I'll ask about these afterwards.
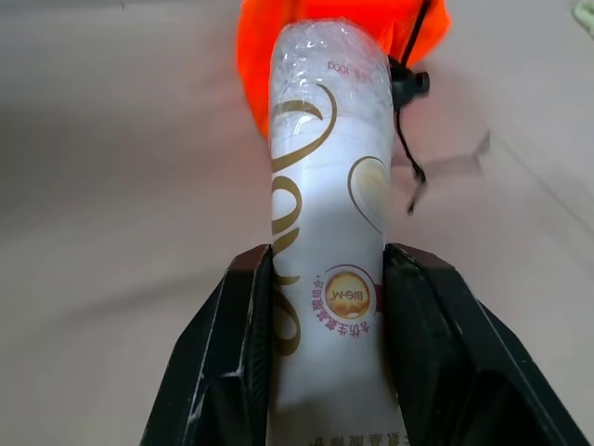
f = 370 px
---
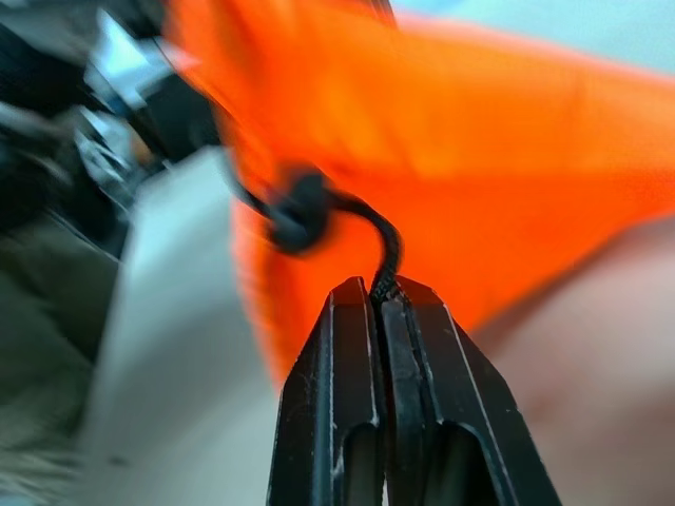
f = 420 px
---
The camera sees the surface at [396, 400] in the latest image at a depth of 0.061 m.
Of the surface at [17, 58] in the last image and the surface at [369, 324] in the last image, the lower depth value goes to the surface at [369, 324] in the last image.
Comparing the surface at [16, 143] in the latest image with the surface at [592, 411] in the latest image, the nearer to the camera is the surface at [592, 411] in the latest image.
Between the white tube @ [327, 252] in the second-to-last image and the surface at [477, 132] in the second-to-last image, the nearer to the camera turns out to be the white tube @ [327, 252] in the second-to-last image.
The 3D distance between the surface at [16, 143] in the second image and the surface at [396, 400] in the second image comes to 0.287 m.
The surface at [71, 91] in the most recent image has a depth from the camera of 0.242 m.
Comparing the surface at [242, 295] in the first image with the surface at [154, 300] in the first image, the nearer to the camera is the surface at [242, 295] in the first image.
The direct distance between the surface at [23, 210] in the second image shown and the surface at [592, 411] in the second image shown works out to 0.326 m.
